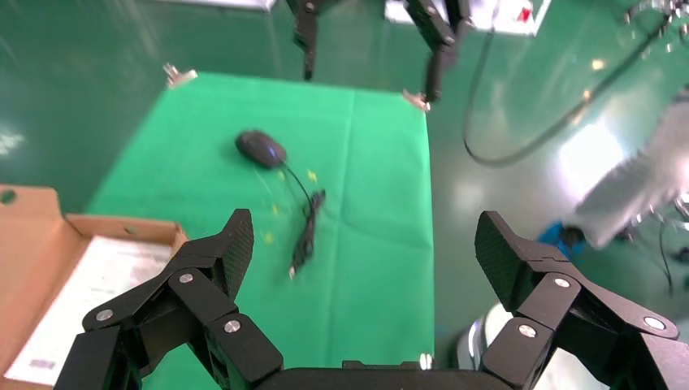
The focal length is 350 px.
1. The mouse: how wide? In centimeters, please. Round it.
approximately 5 cm
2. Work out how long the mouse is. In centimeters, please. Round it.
approximately 10 cm
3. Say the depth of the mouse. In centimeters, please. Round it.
approximately 64 cm
